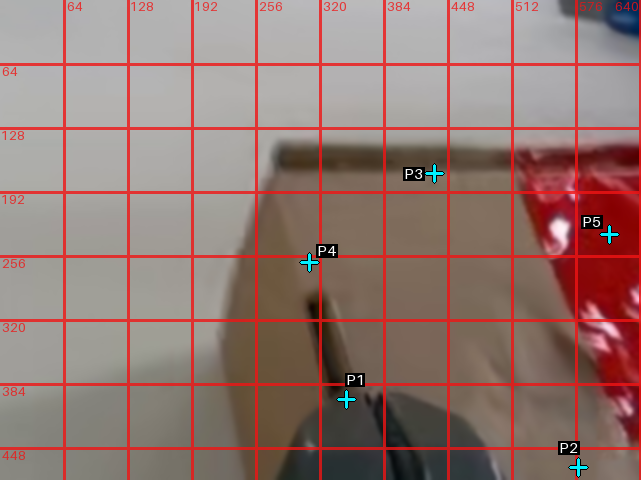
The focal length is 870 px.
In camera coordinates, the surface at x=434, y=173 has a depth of 154 mm.
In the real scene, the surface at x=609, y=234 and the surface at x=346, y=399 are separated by 80 mm, point to point.
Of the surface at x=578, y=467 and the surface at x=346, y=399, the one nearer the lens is the surface at x=346, y=399.
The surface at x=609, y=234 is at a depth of 149 mm.
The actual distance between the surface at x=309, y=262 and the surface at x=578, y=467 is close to 49 mm.
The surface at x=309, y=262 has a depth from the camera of 131 mm.
